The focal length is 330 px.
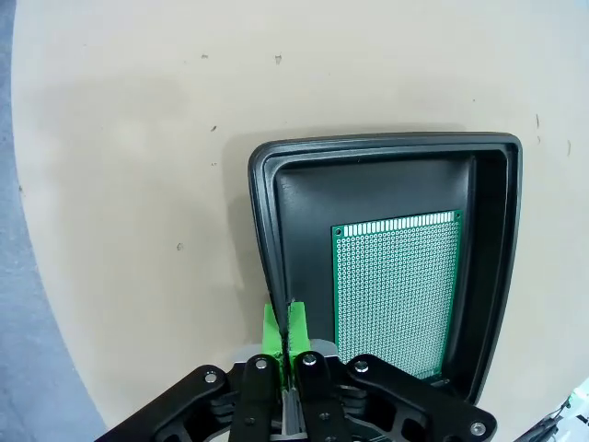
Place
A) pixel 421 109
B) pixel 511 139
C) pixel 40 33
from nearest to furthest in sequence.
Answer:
pixel 40 33 → pixel 511 139 → pixel 421 109

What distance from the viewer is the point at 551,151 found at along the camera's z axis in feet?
0.637

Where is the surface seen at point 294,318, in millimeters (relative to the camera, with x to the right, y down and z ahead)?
(0, 38, 132)

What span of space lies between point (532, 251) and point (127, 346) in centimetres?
27.9

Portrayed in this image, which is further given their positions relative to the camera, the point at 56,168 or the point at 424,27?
the point at 424,27

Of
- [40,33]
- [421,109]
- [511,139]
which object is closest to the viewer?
[40,33]

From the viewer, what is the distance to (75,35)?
105 mm

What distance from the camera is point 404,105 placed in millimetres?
153

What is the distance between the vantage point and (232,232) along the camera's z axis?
0.478 ft

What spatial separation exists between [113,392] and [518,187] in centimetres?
24.2

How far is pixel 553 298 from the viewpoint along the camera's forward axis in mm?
240

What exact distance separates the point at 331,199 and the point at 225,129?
0.185ft

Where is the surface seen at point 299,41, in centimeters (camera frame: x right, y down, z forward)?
(0.3, -8.2, 13.3)

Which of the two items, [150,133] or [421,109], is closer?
[150,133]

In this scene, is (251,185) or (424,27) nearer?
(251,185)

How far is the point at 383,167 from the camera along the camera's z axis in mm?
152

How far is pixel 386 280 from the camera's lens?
0.172 meters

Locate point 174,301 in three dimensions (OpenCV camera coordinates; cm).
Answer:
(-5.5, 3.6, 14.6)

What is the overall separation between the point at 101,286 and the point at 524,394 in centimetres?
41.2

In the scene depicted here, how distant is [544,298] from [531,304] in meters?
0.023

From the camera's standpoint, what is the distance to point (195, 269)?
145 millimetres

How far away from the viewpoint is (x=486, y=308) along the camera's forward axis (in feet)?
0.561

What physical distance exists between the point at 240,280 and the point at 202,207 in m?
0.038
